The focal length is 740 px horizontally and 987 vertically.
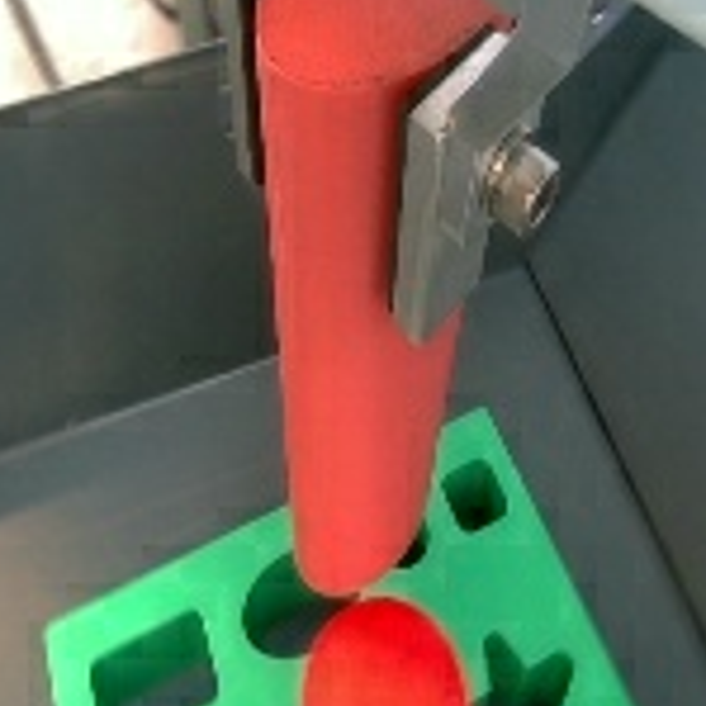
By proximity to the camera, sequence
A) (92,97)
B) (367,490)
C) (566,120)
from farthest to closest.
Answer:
1. (566,120)
2. (92,97)
3. (367,490)

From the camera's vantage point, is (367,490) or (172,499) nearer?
(367,490)

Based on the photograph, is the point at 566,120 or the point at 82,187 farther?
the point at 566,120

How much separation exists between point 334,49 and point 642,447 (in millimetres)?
348

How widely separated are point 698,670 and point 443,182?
0.33 m

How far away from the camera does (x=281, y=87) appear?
0.389 ft

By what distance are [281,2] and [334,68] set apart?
1.5 cm

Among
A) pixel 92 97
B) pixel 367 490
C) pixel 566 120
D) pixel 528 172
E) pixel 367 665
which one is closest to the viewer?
pixel 528 172

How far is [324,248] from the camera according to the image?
5.46 inches

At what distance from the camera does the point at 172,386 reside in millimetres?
449

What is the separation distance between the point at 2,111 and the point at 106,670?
8.08 inches

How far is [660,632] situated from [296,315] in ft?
1.00

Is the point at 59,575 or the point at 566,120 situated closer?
the point at 59,575

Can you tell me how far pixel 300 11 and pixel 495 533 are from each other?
0.874 ft

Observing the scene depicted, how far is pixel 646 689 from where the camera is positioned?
14.55 inches

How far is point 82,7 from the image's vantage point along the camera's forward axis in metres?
0.42

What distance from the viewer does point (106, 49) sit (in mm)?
438

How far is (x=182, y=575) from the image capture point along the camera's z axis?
34.4 centimetres

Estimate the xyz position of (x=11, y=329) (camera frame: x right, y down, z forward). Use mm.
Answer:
(-188, -10, 398)

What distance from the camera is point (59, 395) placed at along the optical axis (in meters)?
0.42

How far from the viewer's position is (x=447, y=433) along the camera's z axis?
37.9cm

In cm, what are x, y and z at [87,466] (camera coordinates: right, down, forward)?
(-15.6, 5.0, 42.7)

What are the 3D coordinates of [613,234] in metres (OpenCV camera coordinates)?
(0.155, -0.053, 0.448)
